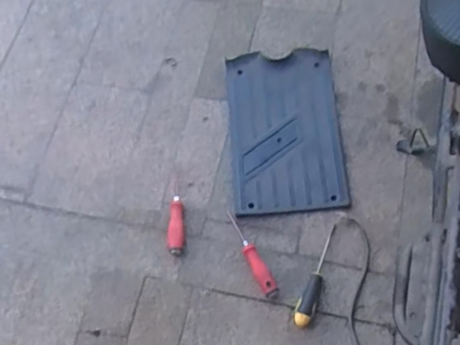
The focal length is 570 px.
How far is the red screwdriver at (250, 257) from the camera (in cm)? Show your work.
Edge pixels: (227, 213), (273, 295)
Actual span across the line of sight ≈ 18.9 cm
Span in the image = √((273 − 227)² + (295 − 213)²) = 94 px
Depth = focal length × actual span / span in the image = 570 × 18.9 / 94 = 114.6 cm
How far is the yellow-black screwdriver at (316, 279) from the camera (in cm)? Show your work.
Edge pixels: (336, 224), (295, 325)
Actual span across the line of sight ≈ 21.0 cm
Span in the image = √((336 − 295)² + (325 − 224)²) = 109 px
Depth = focal length × actual span / span in the image = 570 × 21.0 / 109 = 109.8 cm
